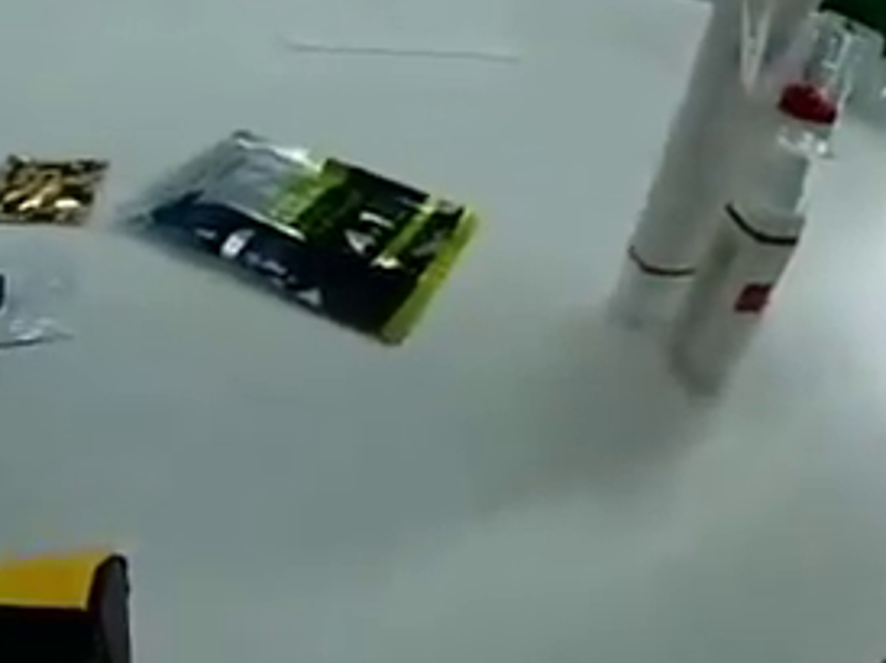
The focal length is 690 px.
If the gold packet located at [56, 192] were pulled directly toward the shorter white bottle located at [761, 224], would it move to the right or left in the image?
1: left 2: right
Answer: 2: right
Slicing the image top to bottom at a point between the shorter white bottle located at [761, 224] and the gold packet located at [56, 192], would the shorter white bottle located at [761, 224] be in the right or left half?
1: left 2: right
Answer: 2: right
